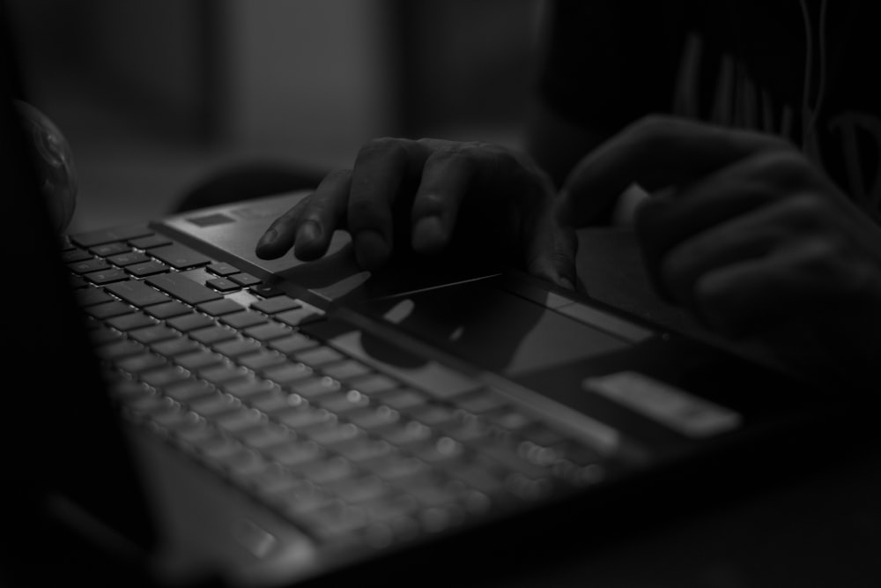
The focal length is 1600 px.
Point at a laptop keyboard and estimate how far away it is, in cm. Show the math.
Position in the image: (300, 402)
Edge pixels: (76, 292), (591, 481)
Apparent span = sqrt((591 - 76)^2 + (481 - 292)^2) = 549 px
Physical span: about 24.0 cm
Depth = focal length * physical span / apparent span = 1600 * 24.0 / 549 = 69.9 cm
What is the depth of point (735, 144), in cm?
79.9
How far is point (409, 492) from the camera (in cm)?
63.7
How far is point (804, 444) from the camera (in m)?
0.698
